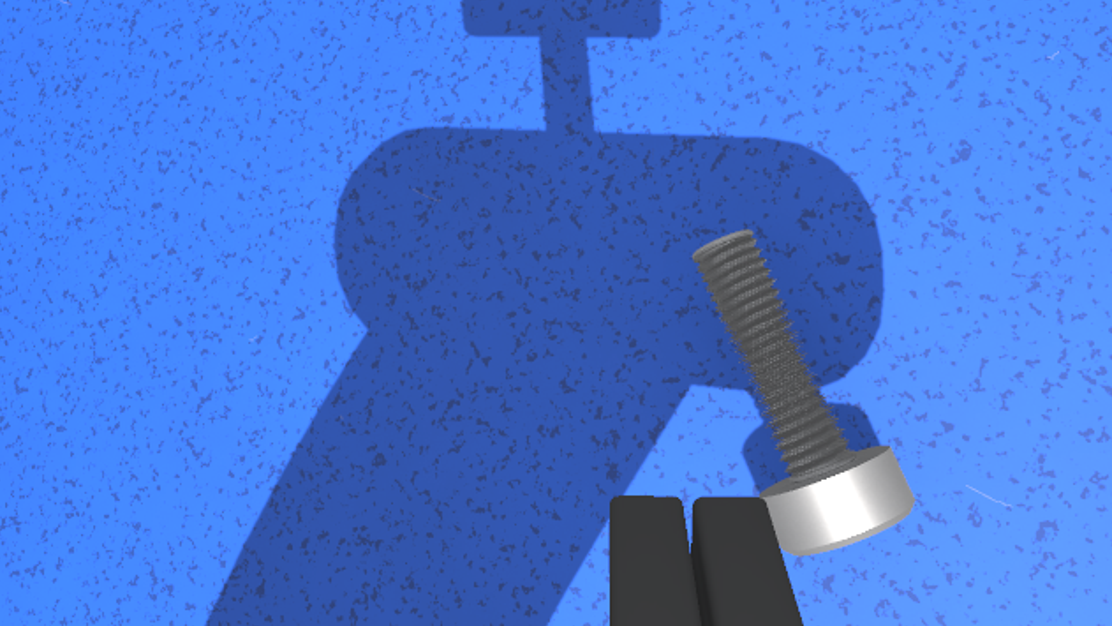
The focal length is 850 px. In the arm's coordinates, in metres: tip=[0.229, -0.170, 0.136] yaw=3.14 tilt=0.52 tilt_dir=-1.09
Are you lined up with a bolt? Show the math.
Bolt: at (816, 454)
Spot straight below the gripper: (776, 424)
Offset right in the picture ≈ 0.012 m
Offset up in the picture ≈ -0.006 m
Picture right, in the arm's axes = (cos(yaw), sin(yaw)) = (cos(3.14), sin(3.14)) = (-1.000, 0.002)
Picture up, in the arm's axes = (-sin(yaw), cos(yaw)) = (-0.002, -1.000)
Move = offset right × picture right + offset up × picture up = 0.012 × (-1.000, 0.002) + (-0.006) × (-0.002, -1.000) = (-0.012, 0.006) m
New position = tip + move = (0.229, -0.170) + (-0.012, 0.006) = (0.217, -0.164) m
Distance to move = √((-0.012)² + 0.006²) = 0.013 m
Lined up (within 0.02 m)? 0.013 < 0.02, so yes
